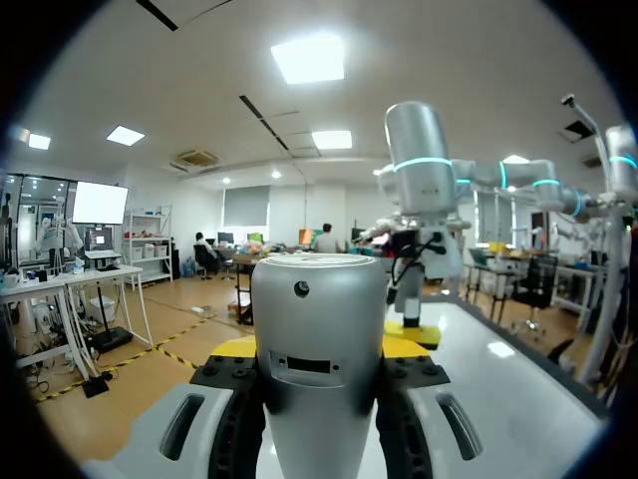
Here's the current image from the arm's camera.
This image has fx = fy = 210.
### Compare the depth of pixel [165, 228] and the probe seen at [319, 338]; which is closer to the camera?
The probe seen at [319, 338] is in front.

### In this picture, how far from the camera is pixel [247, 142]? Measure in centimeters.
Roughly 312.3 cm from the viewpoint.

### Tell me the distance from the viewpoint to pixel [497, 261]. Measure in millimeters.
Around 3278 mm.

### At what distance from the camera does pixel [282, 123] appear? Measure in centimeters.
261.3 cm.

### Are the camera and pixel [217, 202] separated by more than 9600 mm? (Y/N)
N.

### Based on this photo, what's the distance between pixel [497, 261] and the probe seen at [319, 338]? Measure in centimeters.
Around 483.6 cm.

